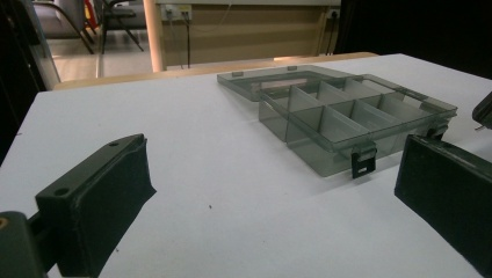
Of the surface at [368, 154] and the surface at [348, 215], the surface at [368, 154] is higher.
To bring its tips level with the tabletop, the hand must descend 100 millimeters.
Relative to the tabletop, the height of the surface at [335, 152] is 36 millimeters.
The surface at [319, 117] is 30 millimeters above the tabletop.
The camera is 163 millimeters above the tabletop.
